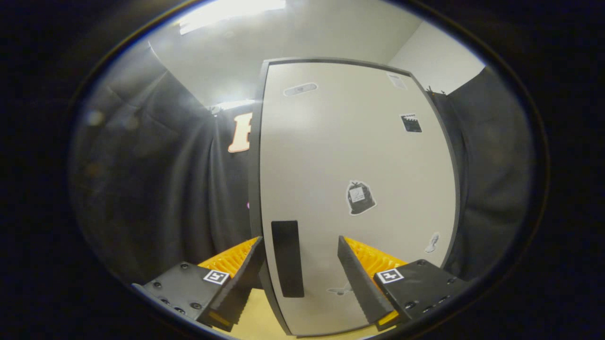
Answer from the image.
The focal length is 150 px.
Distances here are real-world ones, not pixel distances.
Can you estimate how far pixel (362, 215) is from pixel (418, 254)?
14.5cm
Camera distance of pixel (232, 156)?
74.9cm
Let me know the depth of pixel (418, 254).
17.4cm
Could you work out the distance between pixel (202, 119) and pixel (232, 156)?
34.7cm
